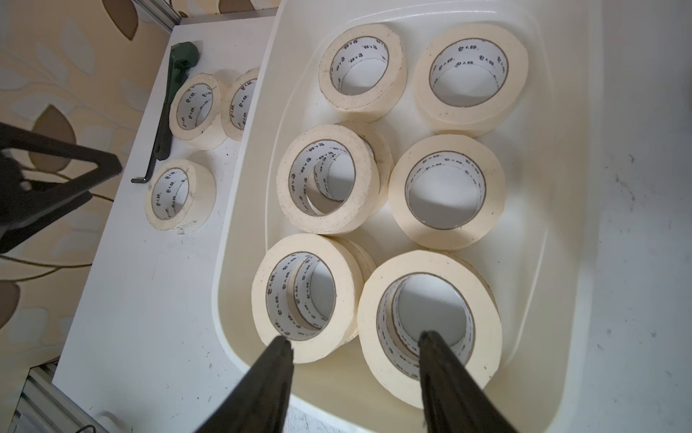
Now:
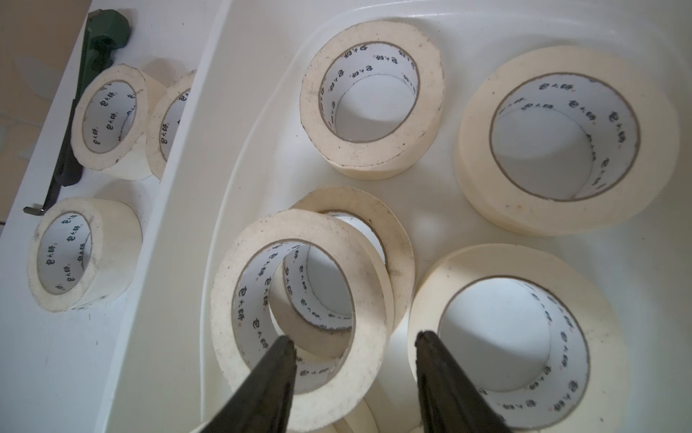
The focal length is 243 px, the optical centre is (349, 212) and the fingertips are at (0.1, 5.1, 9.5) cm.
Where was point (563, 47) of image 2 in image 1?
[468, 24]
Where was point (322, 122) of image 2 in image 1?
[333, 87]
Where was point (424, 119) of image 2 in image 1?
[392, 75]
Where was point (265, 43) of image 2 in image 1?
[296, 45]
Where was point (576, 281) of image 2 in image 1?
[477, 146]
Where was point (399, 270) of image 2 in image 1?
[382, 159]
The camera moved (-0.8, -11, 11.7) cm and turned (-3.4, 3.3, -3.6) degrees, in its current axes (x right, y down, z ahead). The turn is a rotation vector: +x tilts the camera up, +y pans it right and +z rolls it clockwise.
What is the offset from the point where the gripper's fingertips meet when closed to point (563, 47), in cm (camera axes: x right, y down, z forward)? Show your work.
In image 1: (468, 24)
Lens distortion: small
With the camera's turn undone = (468, 24) rotated by (3.4, -3.3, 3.6) degrees = (468, 13)
Shift in x = 468 - 563 = -95 px
Pixels from centre = 468 - 349 = 119 px
Depth = (focal length * move right - pixels from centre * move ahead) / shift = (243 * (-0.8) - 119 * 11.7) / (-95) = (-194.4 - 1392.3) / (-95) = -1586.7 / (-95) = 16.7 cm
Right of the camera ≈ 14.8 cm
Down from the camera ≈ -10.7 cm
Offset = (right, down, depth) - fingertips = (14.8, -10.7, 16.7) - (0.1, 5.1, 9.5) = (14.7, -15.8, 7.2) cm
Would the fingertips close on that exact spot? no
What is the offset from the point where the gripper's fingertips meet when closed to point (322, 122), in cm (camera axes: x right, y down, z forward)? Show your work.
In image 1: (333, 87)
Lens distortion: small, but non-square pixels can throw off triangulation
Depth ≈ 19.8 cm
Right of the camera ≈ -2.2 cm
Down from the camera ≈ -6.9 cm
Offset = (right, down, depth) - fingertips = (-2.2, -6.9, 19.8) - (0.1, 5.1, 9.5) = (-2.3, -12.0, 10.3) cm
Would the fingertips close on that exact spot? no
